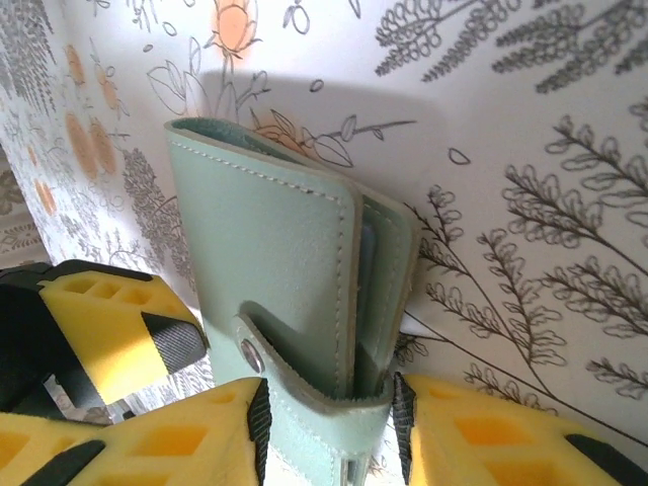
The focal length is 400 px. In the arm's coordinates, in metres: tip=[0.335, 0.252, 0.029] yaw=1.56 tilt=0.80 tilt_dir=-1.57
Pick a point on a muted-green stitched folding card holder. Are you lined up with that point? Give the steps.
Muted-green stitched folding card holder: pixel (302, 253)
Spot straight below the gripper: (332, 393)
Error right in the image ≈ -0.003 m
Error up in the image ≈ 0.037 m
Image right, in the arm's axes = (cos(yaw), sin(yaw)) = (cos(1.56), sin(1.56)) = (0.011, 1.000)
Image up, in the arm's axes = (-sin(yaw), cos(yaw)) = (-1.000, 0.011)
Move = error right × image right + error up × image up = -0.003 × (0.011, 1.000) + 0.037 × (-1.000, 0.011) = (-0.037, -0.003) m
Goal = tip + move = (0.335, 0.252) + (-0.037, -0.003) = (0.298, 0.249) m
Distance to move = √((-0.037)² + (-0.003)²) = 0.037 m
Lined up (within 0.02 m)? 0.037 ≥ 0.02, so no
